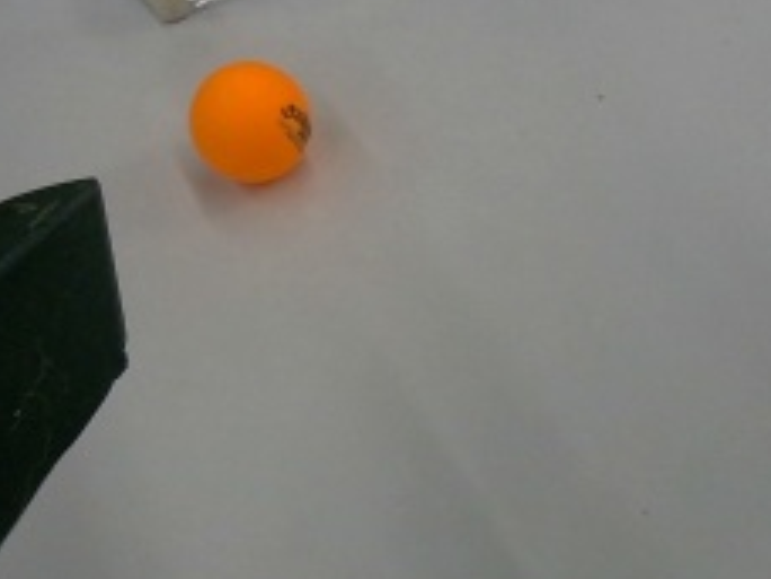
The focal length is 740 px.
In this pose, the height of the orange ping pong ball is 4 centimeters.
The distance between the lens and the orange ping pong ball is 23 centimeters.
